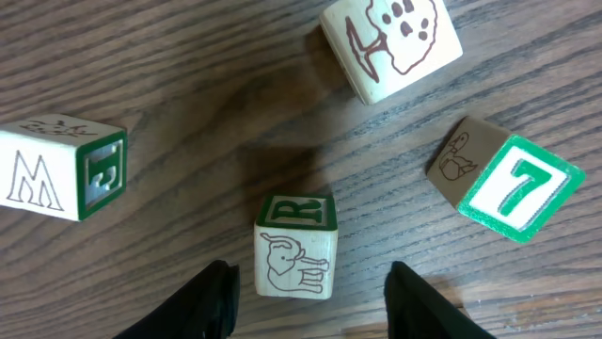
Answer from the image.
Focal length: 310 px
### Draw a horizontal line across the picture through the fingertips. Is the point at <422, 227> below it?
no

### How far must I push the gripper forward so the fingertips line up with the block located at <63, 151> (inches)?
0.9 in

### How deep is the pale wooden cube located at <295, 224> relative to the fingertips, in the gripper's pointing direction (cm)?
1.9 cm

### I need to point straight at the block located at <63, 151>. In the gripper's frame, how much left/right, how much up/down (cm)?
left by 7.9 cm, then up by 3.4 cm

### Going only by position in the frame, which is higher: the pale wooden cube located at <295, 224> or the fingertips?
the pale wooden cube located at <295, 224>

